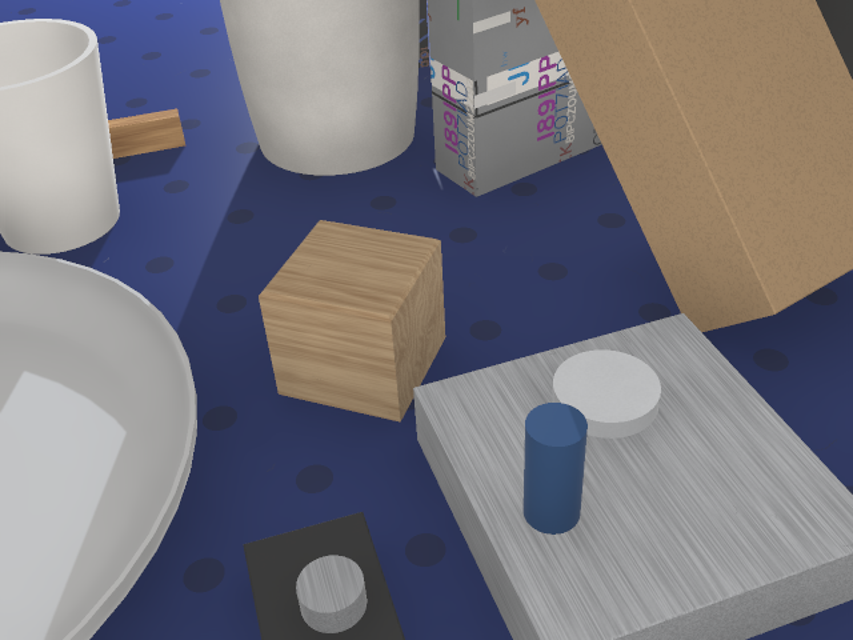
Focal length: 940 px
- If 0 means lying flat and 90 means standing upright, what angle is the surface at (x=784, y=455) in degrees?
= 0
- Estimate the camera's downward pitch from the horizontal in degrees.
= 39
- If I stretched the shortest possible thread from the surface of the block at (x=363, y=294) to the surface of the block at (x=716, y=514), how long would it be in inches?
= 0.3
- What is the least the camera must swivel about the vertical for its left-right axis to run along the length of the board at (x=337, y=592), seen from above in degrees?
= 73
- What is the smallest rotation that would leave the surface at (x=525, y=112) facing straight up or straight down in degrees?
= 90
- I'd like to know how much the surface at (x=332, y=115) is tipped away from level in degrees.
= 85
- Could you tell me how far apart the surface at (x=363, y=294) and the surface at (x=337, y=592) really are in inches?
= 3.7
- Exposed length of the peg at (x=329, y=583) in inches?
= 0.3
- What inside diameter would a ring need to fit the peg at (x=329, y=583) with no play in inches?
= 0.7
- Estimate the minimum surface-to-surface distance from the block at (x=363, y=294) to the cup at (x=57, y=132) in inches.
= 4.5
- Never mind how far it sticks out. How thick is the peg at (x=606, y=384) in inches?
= 1.2
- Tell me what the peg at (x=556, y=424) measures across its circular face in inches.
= 0.6
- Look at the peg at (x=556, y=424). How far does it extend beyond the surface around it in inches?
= 1.3
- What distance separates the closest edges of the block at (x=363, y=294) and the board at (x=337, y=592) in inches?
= 1.9
